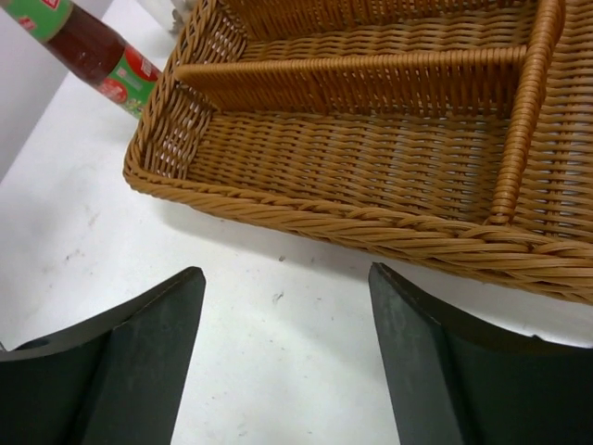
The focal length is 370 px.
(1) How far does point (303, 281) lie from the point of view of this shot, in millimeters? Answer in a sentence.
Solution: Relative to the camera, point (303, 281) sits at a depth of 244 mm.
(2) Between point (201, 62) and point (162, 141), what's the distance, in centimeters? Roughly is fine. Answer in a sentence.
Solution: As the crow flies, point (201, 62) to point (162, 141) is 8 cm.
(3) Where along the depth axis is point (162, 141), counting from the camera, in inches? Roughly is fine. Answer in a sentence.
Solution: Seen from the camera, point (162, 141) lies at a depth of 12 in.
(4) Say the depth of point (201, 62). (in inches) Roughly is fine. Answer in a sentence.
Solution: From the viewpoint of this photo, point (201, 62) is 12 in away.
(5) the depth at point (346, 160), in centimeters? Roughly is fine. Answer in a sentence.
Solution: The camera sees point (346, 160) at a depth of 25 cm.
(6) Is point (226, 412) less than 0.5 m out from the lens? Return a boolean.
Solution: true
